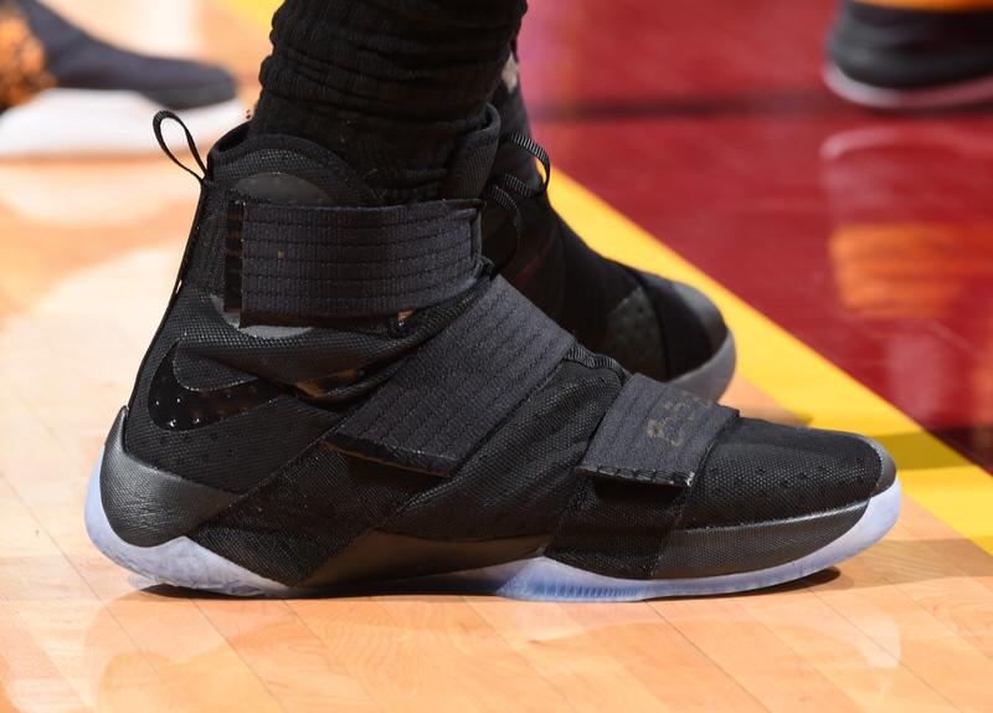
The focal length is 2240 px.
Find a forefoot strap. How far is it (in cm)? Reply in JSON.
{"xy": [637, 480], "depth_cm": 90.4}
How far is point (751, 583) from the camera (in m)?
0.932
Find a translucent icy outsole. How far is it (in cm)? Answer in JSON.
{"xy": [483, 581], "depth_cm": 93.6}
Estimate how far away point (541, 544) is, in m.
0.924
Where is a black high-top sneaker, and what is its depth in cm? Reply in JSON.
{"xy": [433, 422], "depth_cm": 90.3}
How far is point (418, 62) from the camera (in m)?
0.859
